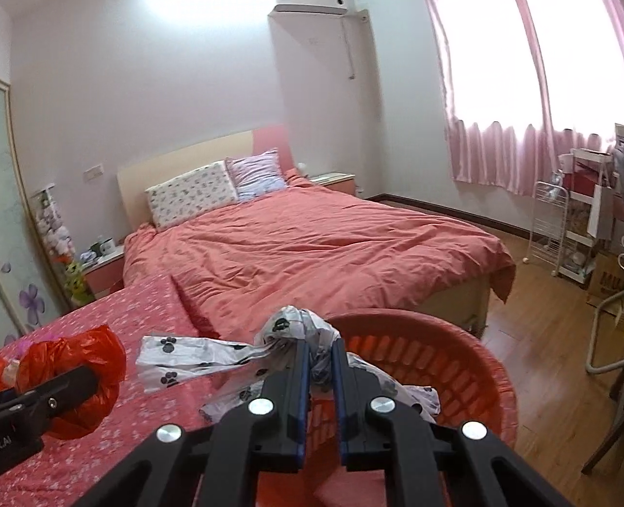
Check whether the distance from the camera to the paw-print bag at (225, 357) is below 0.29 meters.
yes
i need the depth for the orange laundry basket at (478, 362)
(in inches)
That's 10 inches.
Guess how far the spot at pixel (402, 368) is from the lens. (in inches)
14 inches, roughly.
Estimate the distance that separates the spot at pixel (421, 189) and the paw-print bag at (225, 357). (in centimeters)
Close to 303 centimeters.
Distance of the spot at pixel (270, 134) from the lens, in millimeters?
2503 millimeters from the camera.
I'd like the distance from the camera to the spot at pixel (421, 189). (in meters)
About 2.84 meters from the camera.
